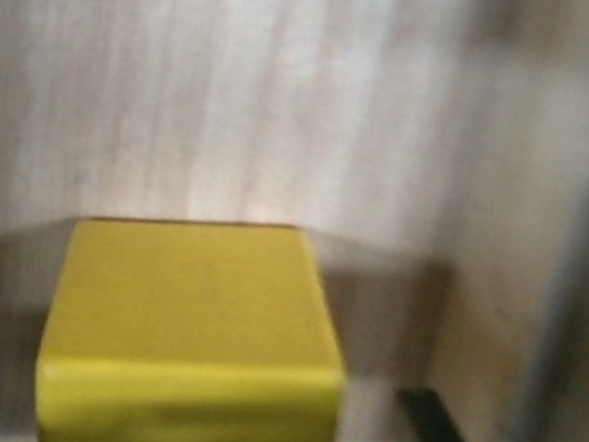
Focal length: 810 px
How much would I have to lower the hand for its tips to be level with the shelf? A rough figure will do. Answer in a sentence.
The tool tip's height over the shelf is 2 centimeters.
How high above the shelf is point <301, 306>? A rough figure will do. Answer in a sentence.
Relative to the shelf, the height of point <301, 306> is 3 centimeters.
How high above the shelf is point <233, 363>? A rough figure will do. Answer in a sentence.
Relative to the shelf, the height of point <233, 363> is 4 centimeters.
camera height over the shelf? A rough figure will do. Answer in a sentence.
The lens's height over the shelf is 15 centimeters.
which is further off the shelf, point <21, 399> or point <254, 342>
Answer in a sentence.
Of point <21, 399> and point <254, 342>, point <254, 342> is higher.
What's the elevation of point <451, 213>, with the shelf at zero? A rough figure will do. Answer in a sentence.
Relative to the shelf, the height of point <451, 213> is 0 centimeters.
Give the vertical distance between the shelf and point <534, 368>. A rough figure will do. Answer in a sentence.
Measured up from the shelf, point <534, 368> is at 3 centimeters.
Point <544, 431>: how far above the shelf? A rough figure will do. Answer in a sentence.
Measured up from the shelf, point <544, 431> is at 4 centimeters.
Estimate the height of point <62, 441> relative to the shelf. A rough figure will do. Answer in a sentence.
Measured up from the shelf, point <62, 441> is at 5 centimeters.
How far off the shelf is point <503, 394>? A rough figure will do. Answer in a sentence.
Point <503, 394> is 3 centimeters above the shelf.
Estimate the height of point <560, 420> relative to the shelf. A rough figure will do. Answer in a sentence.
Measured up from the shelf, point <560, 420> is at 4 centimeters.
